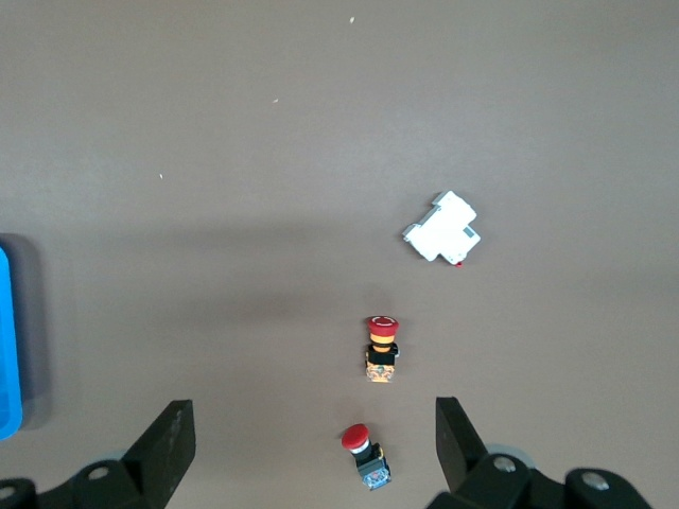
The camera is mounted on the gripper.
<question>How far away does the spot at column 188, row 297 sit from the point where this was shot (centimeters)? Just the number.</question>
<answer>52.3</answer>
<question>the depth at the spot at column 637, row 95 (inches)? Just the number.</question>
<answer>19.0</answer>
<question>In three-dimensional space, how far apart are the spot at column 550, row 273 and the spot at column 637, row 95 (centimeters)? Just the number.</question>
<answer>23.2</answer>
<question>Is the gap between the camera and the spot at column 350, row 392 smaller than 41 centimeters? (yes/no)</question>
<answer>No.</answer>
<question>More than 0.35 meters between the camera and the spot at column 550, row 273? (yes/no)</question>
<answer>Yes.</answer>
